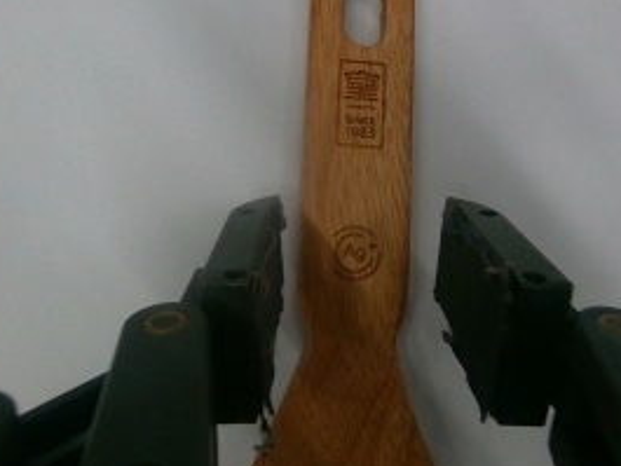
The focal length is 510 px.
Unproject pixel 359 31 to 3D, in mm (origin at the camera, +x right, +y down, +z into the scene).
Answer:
(12, -49, 123)

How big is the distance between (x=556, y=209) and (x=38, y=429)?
4.62 inches

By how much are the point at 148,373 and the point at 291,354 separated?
0.060 m

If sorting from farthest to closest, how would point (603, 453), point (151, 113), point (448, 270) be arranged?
point (151, 113), point (448, 270), point (603, 453)

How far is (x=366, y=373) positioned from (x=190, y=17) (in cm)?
9.2

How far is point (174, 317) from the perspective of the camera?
7.2cm

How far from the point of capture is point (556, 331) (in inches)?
2.87

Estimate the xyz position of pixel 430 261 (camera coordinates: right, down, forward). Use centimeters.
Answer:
(2.8, 0.7, 12.1)

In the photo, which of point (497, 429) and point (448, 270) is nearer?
point (448, 270)

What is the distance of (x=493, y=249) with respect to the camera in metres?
0.080

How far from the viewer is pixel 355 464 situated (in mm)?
108

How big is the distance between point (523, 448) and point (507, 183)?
0.207 feet

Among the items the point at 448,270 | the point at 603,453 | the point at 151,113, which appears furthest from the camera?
the point at 151,113

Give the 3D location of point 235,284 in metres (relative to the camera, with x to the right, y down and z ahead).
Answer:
(-0.011, 0.007, 0.073)

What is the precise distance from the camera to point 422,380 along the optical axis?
0.120 meters

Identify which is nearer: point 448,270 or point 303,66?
point 448,270

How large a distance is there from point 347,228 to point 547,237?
5.2 cm

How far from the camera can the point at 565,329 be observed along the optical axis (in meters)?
0.073

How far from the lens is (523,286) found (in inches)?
2.80

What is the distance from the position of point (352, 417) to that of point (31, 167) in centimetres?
9.1

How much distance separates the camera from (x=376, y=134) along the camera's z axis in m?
0.114

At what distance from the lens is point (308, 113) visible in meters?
0.113

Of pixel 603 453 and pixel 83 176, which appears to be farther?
pixel 83 176
